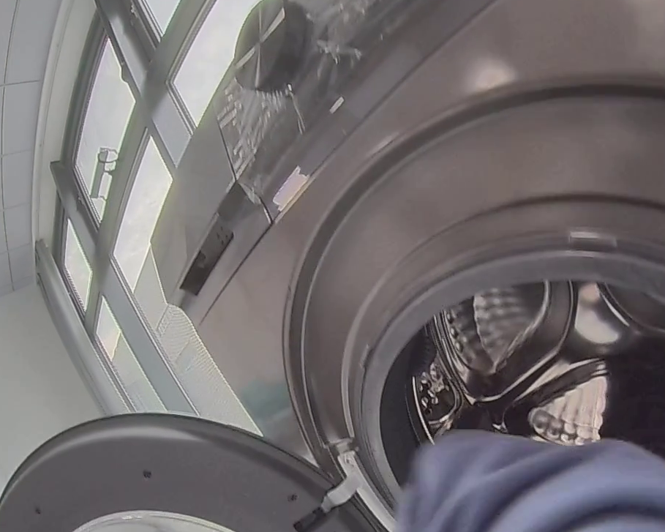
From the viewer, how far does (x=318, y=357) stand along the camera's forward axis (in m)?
0.298

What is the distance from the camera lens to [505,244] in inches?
6.94

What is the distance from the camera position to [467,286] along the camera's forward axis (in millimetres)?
192

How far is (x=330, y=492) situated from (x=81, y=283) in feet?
12.174

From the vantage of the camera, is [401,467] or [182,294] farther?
[182,294]

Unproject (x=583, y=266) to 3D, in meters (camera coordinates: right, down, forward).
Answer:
(0.112, -0.003, 0.149)

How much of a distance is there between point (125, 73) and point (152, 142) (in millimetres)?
362

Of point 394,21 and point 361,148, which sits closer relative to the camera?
point 394,21

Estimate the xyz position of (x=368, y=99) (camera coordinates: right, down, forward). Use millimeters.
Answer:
(16, -87, 196)

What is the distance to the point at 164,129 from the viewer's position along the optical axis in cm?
160.7

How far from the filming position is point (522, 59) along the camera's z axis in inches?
5.65

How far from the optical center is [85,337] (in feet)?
11.347

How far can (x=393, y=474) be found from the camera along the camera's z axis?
0.277 metres

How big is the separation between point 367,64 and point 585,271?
148mm

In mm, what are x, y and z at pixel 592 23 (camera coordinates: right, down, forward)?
(96, -104, 120)

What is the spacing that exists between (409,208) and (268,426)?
0.286 m

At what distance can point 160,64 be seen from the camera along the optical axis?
1.663 meters

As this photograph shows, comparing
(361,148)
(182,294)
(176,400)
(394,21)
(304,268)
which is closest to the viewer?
(394,21)

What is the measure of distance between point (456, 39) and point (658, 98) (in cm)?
9.1

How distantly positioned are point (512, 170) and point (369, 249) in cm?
9.9

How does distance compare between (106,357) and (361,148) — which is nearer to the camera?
(361,148)

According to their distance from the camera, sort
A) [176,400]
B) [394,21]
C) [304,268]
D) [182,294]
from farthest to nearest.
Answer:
[176,400]
[182,294]
[304,268]
[394,21]

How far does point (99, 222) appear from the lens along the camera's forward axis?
2650mm
